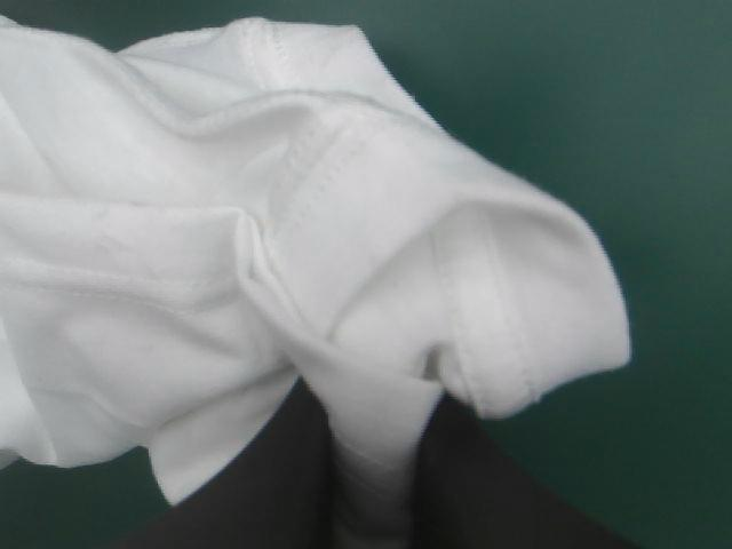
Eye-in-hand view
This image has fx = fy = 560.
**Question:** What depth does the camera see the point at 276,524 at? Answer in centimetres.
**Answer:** 6.3 centimeters

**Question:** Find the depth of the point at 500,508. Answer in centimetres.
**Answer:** 6.8 centimeters

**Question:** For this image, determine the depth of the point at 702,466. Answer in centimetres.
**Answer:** 16.6 centimeters

